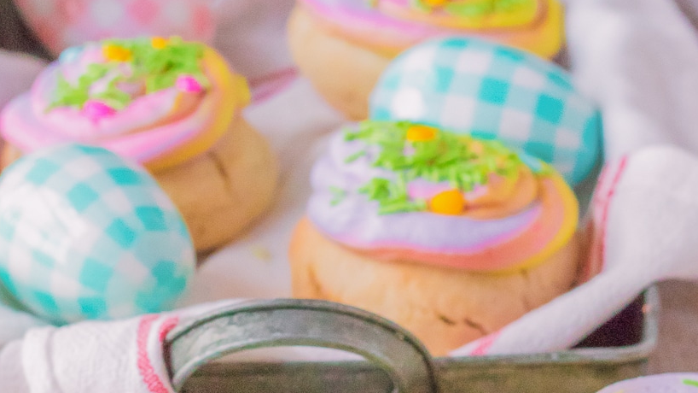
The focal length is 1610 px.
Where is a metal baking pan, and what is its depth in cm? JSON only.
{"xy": [391, 350], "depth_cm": 39.7}
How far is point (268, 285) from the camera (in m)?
0.500
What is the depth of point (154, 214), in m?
0.446
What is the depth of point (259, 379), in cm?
41.6
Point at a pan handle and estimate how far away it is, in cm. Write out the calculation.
Pixel: (322, 334)
Edge pixels: (172, 331), (434, 371)
Span in pixels = sqrt((434 - 172)^2 + (371 - 331)^2) = 265 px
Real span ≈ 6.5 cm
Depth = focal length * real span / span in pixels = 1610 * 6.5 / 265 = 39.5 cm
